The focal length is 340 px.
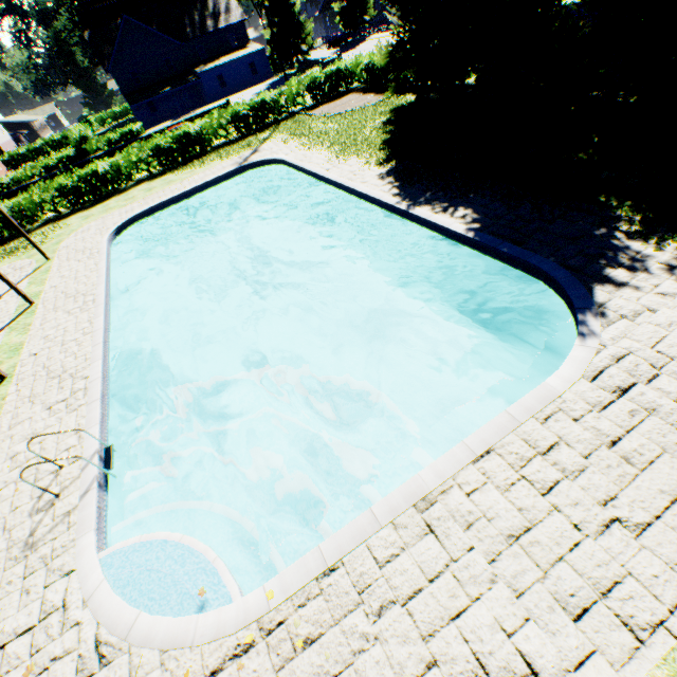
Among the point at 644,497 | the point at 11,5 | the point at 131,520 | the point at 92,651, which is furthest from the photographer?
the point at 11,5

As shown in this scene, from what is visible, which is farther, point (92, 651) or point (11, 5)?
point (11, 5)

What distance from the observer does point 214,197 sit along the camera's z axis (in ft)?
64.5

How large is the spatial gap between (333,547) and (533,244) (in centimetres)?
748

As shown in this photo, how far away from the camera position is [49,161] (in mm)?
33469

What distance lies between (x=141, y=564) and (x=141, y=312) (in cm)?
1251

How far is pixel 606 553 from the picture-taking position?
377cm

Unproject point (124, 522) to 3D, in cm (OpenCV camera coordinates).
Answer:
(-387, 331, 611)

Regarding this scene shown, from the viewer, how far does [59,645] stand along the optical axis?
4566 millimetres

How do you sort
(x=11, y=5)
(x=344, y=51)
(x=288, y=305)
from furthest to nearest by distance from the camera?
(x=11, y=5), (x=344, y=51), (x=288, y=305)

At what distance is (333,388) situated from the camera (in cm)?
916

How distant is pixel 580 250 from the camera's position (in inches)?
286

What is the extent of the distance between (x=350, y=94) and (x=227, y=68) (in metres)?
33.2

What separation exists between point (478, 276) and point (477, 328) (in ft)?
4.63

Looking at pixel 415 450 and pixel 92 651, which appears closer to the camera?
pixel 92 651

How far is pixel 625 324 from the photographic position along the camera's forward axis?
5723mm

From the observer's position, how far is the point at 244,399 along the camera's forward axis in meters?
9.24

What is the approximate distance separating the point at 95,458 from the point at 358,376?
606cm

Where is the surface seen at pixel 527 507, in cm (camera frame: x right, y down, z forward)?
(238, 213, 427)

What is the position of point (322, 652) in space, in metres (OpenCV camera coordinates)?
(-0.18, 3.54, 3.82)

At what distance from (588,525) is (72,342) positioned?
12.9 m

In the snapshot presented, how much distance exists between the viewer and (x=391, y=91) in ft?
60.4

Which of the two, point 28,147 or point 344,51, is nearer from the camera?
point 344,51
